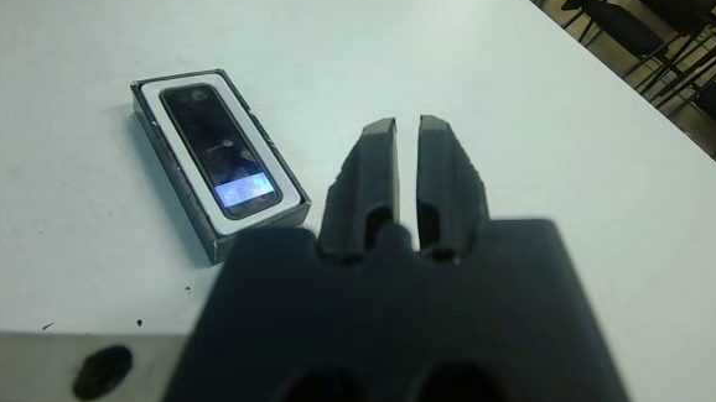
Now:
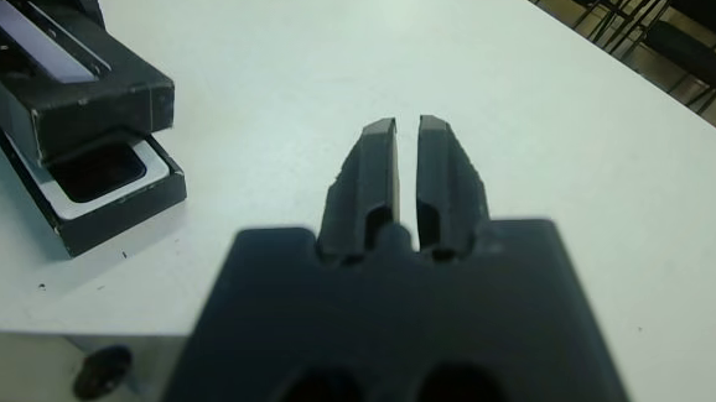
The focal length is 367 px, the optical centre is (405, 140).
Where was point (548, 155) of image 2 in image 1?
[614, 225]
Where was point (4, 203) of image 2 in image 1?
[156, 210]
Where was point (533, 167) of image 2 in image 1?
[600, 236]
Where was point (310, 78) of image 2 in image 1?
[403, 120]
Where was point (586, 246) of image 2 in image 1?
[648, 326]
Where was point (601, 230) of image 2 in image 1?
[662, 312]
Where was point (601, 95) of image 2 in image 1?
[665, 168]
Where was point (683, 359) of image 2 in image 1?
out of view
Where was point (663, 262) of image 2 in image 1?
out of view
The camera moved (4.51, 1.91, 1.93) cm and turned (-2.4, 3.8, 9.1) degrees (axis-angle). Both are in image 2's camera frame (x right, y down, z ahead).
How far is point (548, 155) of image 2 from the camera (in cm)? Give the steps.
Same point in image 1: (614, 225)
Lens distortion: small
Corrected for the turn = (614, 225) rotated by (2.4, -3.8, -9.1) degrees = (591, 176)
Parallax in x = 591 - 548 = 43 px
Pixels from centre = 591 - 405 = 186 px
Depth = (focal length · move right - pixels from centre · move ahead) / parallax = (367 · 4.51 - 186 · 1.93) / 43 = (1655.17 - 358.98) / 43 = 1296.19 / 43 = 30.1 cm
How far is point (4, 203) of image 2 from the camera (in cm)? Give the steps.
Same point in image 1: (156, 210)
Lens distortion: too large to triangulate
Depth ≈ 14.9 cm
